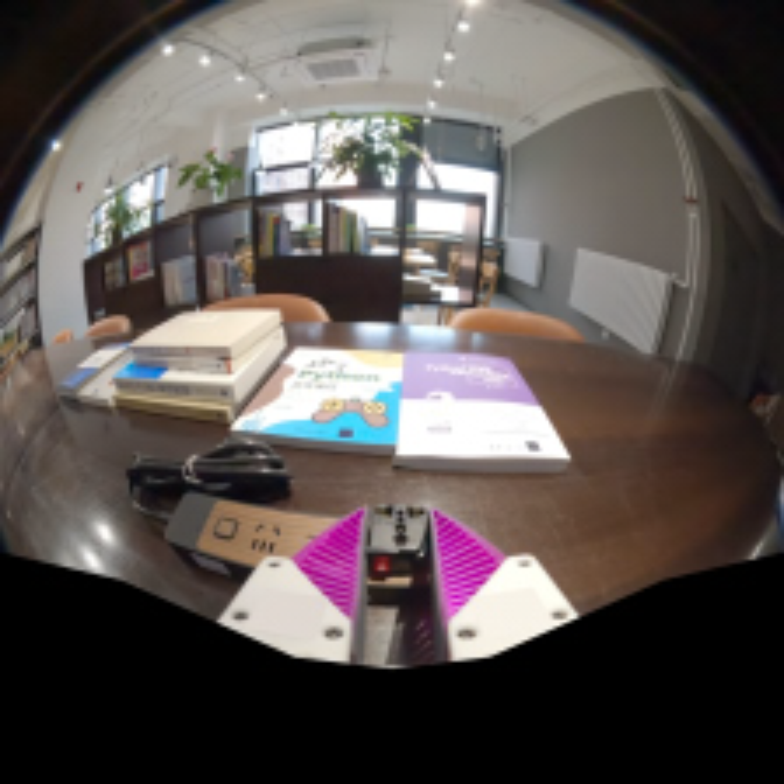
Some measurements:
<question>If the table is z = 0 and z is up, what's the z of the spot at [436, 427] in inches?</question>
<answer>0.6</answer>
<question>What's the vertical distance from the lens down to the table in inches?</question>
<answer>8.6</answer>
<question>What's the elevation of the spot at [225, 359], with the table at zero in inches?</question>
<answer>2.8</answer>
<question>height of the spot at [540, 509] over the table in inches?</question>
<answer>0.0</answer>
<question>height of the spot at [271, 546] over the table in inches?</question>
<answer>1.2</answer>
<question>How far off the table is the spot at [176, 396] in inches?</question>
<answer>1.1</answer>
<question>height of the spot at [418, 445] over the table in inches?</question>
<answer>0.7</answer>
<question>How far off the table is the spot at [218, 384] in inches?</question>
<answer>1.9</answer>
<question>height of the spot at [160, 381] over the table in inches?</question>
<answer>1.9</answer>
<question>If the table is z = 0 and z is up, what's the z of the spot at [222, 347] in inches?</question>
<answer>3.4</answer>
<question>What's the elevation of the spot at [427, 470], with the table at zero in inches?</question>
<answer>0.0</answer>
